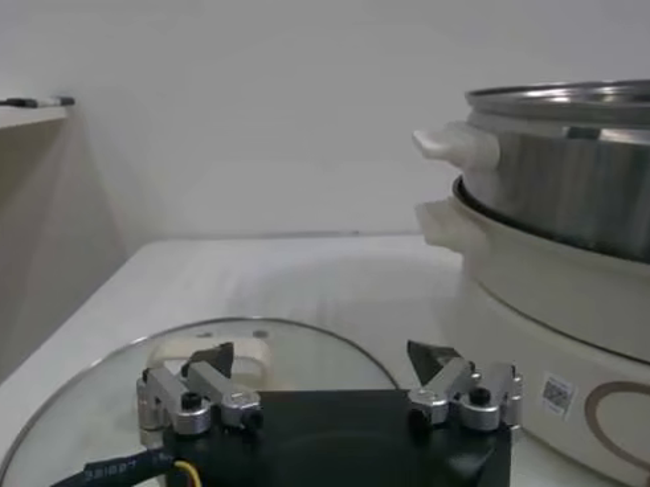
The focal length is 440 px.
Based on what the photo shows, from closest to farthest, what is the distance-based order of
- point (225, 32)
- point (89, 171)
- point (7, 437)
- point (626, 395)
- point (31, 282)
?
1. point (626, 395)
2. point (7, 437)
3. point (225, 32)
4. point (89, 171)
5. point (31, 282)

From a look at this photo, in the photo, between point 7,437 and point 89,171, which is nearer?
point 7,437

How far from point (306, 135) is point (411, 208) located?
0.643 feet

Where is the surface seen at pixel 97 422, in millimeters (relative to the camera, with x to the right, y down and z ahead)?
(-179, 141, 327)

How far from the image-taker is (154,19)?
59.6 cm

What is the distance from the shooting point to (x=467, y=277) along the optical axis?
1.090 feet

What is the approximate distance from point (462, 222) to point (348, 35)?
0.405 m

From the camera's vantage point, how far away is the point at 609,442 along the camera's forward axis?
25.1cm

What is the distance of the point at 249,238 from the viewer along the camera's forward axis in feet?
2.303

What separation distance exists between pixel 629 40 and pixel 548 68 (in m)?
0.101

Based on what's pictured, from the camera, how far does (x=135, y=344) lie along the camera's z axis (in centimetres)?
42.8

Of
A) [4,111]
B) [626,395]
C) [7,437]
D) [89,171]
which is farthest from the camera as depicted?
[89,171]

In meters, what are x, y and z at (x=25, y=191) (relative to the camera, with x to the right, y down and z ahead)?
(-0.494, -0.086, 0.687)

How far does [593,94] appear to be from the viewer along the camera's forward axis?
419 millimetres

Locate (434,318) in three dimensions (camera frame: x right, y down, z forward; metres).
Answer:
(0.115, 0.079, 0.467)

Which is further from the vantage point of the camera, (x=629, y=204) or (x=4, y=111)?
(x=4, y=111)

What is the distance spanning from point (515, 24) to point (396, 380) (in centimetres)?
50.0

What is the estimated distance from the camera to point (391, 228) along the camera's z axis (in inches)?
27.59

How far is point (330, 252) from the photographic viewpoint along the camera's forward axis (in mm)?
646

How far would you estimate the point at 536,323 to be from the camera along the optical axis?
27.6 cm

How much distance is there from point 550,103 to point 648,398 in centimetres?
16.2

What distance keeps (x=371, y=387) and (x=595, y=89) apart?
1.125 feet
